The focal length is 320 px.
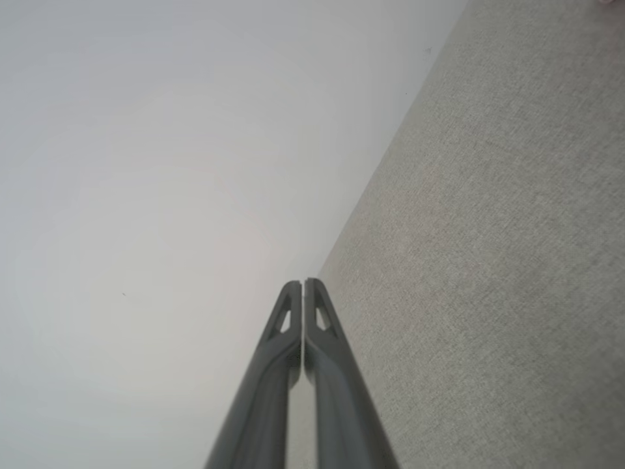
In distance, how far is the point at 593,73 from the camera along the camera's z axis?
6.50 inches

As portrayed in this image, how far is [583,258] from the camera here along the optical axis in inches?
5.80

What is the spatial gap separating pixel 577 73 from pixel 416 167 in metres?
0.138

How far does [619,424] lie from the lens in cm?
12.1

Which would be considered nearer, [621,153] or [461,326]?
[621,153]

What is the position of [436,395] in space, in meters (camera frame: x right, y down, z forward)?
(0.076, 0.099, 0.199)

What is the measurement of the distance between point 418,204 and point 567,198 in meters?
0.121

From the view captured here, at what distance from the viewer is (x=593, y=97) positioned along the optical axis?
0.162 m

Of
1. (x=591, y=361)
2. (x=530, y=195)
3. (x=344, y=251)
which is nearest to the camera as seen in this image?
(x=591, y=361)

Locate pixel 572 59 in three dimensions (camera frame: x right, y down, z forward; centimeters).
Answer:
(14.6, -9.8, 17.9)

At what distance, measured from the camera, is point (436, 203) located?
0.254 m

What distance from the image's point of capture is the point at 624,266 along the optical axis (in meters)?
0.133

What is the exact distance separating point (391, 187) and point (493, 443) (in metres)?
0.234

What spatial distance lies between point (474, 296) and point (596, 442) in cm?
8.3

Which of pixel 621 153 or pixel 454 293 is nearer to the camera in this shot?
pixel 621 153

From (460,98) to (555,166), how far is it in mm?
128

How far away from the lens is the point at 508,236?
0.185 meters

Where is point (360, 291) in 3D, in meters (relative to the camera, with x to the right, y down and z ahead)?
(0.048, 0.057, 0.324)

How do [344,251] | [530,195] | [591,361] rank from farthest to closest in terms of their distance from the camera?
[344,251]
[530,195]
[591,361]

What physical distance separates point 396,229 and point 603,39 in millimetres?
180

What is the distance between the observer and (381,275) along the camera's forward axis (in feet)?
0.965

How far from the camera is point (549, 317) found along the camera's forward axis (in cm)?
15.3
